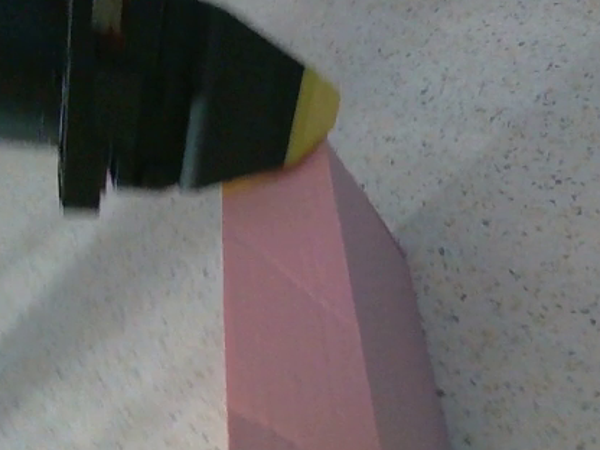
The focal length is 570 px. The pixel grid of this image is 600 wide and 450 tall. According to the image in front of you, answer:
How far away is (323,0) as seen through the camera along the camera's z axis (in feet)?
1.525

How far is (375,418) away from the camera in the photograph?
0.146 metres

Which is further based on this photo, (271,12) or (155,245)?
(271,12)

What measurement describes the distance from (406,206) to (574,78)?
0.115 meters

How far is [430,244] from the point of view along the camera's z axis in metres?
0.293

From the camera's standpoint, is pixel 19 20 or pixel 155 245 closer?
pixel 19 20

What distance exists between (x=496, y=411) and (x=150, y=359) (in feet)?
0.698

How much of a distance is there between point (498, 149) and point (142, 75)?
0.209 m

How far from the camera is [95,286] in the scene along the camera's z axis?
0.416m

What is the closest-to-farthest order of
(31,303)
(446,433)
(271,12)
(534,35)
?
1. (446,433)
2. (534,35)
3. (31,303)
4. (271,12)

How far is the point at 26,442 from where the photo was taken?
0.367 metres

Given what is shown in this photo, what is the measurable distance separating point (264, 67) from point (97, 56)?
0.172ft

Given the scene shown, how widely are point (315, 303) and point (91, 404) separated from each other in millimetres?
246

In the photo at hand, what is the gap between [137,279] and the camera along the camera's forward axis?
0.398 m

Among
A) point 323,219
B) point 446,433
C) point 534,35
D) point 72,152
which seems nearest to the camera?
point 72,152

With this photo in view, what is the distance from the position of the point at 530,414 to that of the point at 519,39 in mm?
226

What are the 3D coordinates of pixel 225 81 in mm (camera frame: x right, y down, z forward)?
(-23, -44, 183)

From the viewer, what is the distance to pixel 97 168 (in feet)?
0.529

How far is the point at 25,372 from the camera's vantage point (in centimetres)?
40.5

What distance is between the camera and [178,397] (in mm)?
324

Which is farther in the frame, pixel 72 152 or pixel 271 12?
pixel 271 12

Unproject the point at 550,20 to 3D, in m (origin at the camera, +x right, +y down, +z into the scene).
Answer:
(0.150, -0.122, 0.334)

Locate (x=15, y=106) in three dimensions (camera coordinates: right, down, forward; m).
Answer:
(-0.080, -0.033, 0.170)
